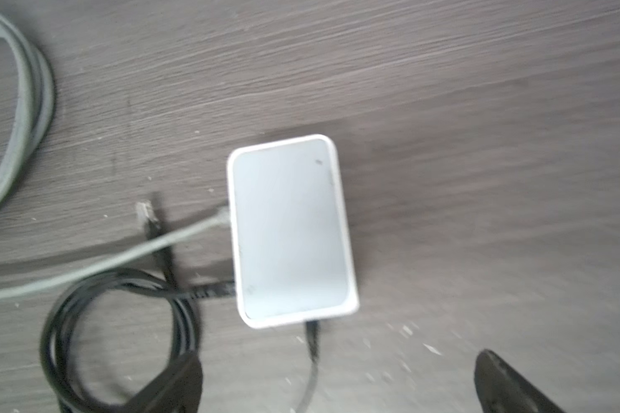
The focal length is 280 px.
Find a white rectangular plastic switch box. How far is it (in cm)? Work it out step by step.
Pixel: (292, 250)
Opposite edges: (274, 141), (300, 321)
Size in pixels = sqrt((300 - 274)**2 + (321 - 141)**2) = 182 px
Actual size ~ 10.6 cm
Distance = focal length * actual size / size in pixels = 280 * 10.6 / 182 = 16.3 cm
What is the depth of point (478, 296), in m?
0.173
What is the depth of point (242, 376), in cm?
18.7
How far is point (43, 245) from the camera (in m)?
0.224
